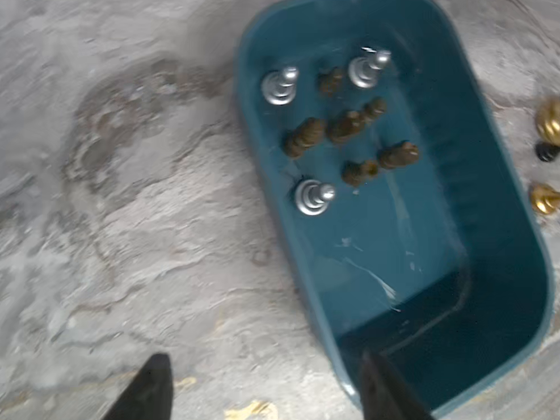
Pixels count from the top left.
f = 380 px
* **the silver pawn at pixel [280, 82] offset from fingertips:** 0.007 m right, then 0.014 m up, then 0.196 m forward
* **the dark teal storage box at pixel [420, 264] lateral displacement from the gripper axis:** 0.115 m right
* **the dark teal storage box along-axis offset from the jaw tips:** 0.164 m
